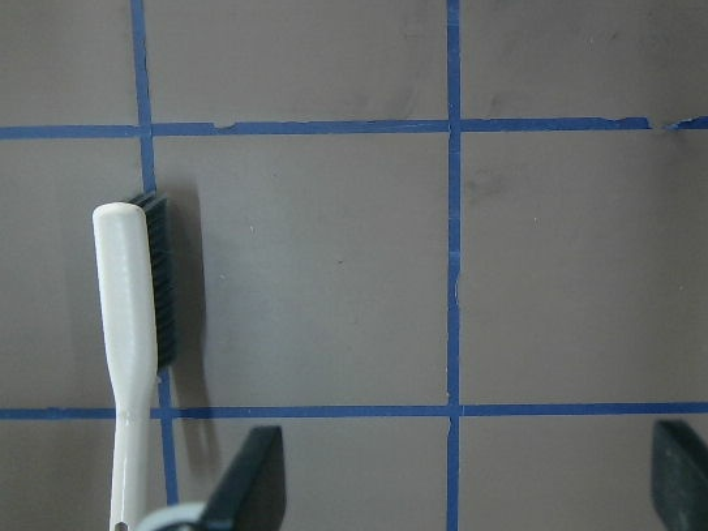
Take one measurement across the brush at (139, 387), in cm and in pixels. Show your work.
Physical span ≈ 22.8 cm
Opposite edges: (130, 201), (145, 499)
Apparent span = √((145 - 130)² + (499 - 201)²) = 298 px
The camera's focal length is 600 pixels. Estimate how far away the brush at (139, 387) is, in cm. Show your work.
Depth = focal length · physical span / apparent span = 600 · 22.8 / 298 = 45.9 cm
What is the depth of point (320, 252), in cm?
49.2
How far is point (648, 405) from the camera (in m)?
0.51
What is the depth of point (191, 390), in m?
0.51
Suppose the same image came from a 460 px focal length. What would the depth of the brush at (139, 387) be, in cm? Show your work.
Depth = focal length · physical span / apparent span = 460 · 22.8 / 298 = 35.2 cm
